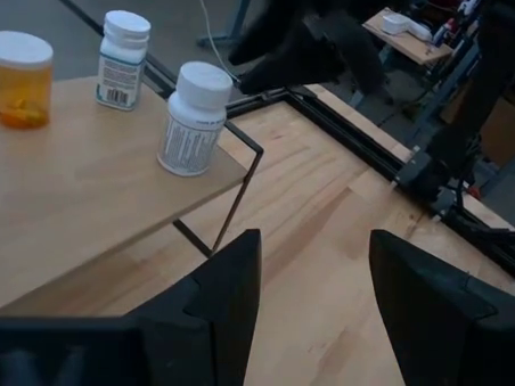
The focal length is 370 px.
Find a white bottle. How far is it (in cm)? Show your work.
Location: (127, 29)
Endpoints: (114, 107), (129, 13)
Apparent size = √((129 − 114)² + (107 − 13)²) = 95 px
Physical size ≈ 9.0 cm
Depth = focal length × physical size / apparent size = 370 × 9.0 / 95 = 35.1 cm
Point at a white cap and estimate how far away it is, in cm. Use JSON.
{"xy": [15, 49], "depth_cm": 27.6}
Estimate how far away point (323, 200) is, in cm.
64.1
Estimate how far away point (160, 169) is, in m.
0.337
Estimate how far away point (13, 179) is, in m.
0.271
